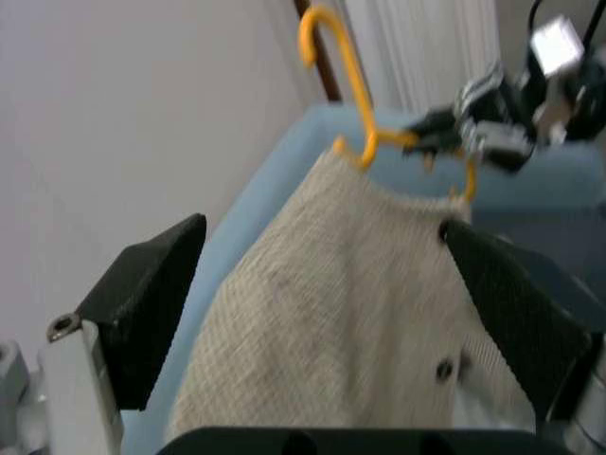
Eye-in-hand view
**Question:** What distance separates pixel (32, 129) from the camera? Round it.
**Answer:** 54 centimetres

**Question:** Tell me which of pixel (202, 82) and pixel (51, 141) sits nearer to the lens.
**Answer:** pixel (51, 141)

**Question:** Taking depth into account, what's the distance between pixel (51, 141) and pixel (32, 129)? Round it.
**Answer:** 3 centimetres

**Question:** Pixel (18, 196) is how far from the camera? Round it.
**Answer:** 53 centimetres

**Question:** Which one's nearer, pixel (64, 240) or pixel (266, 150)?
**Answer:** pixel (64, 240)

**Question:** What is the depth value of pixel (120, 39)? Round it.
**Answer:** 64 centimetres

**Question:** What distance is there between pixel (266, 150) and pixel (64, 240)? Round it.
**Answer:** 55 centimetres

